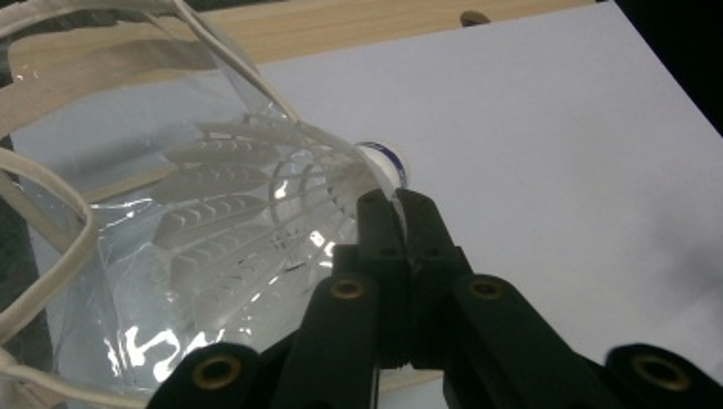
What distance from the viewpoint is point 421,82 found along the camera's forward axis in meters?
0.478

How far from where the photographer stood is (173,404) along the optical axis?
2.01 inches

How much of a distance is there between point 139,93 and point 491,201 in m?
0.370

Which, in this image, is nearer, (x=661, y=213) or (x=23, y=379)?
(x=23, y=379)

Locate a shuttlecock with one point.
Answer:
[264,207]

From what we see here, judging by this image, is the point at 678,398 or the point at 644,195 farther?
the point at 644,195

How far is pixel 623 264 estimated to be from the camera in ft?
1.494

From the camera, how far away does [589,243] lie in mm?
454

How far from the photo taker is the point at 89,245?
18.2cm

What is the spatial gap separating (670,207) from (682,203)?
0.021 meters

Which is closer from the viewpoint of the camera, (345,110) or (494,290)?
(494,290)

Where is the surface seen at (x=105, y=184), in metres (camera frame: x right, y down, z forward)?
(-0.222, -0.017, 0.346)

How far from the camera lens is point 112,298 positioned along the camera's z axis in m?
0.318

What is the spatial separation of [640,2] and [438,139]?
51.6cm

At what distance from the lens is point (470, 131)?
470 millimetres

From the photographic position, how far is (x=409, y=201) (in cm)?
11.8

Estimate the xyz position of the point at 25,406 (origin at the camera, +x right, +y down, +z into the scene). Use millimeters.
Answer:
(-142, 85, 170)

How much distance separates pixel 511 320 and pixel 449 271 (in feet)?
0.058
